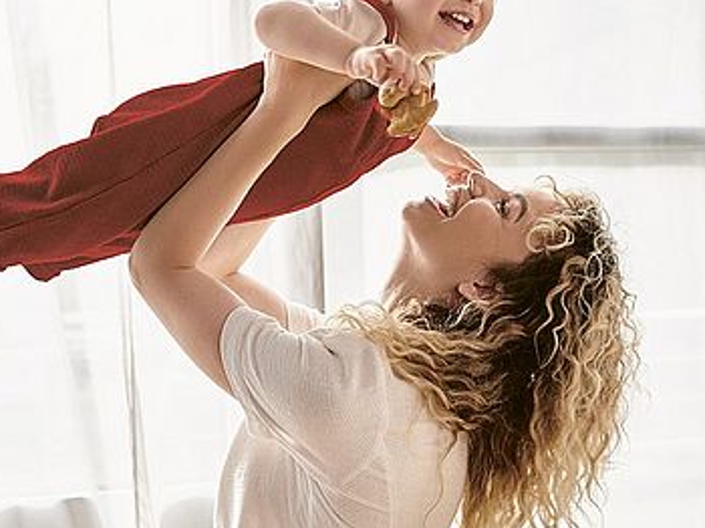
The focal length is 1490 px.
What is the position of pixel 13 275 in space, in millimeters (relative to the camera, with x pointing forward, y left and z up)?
(1963, 446, -15)

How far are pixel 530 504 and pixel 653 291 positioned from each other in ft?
2.62

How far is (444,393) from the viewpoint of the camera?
1485 mm

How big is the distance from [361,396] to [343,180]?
0.23m

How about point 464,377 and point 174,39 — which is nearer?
point 464,377

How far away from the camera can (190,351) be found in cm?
143

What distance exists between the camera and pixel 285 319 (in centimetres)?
169

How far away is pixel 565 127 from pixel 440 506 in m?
0.91

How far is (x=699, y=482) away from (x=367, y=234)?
2.16ft

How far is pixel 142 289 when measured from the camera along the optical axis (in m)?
1.43

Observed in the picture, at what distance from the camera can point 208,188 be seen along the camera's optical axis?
137 centimetres

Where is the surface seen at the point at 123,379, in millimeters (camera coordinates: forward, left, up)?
(2000, 306, -155)

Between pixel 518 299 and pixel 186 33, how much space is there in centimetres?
70

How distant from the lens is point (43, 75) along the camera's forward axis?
6.43 feet

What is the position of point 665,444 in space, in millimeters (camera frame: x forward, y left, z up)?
(2320, -488, -281)

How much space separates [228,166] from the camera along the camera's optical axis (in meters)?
1.36

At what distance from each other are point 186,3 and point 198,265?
23.5 inches

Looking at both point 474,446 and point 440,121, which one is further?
point 440,121

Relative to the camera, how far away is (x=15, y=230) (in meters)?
1.39

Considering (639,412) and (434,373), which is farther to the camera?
(639,412)

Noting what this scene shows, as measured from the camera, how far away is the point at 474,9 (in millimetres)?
1448
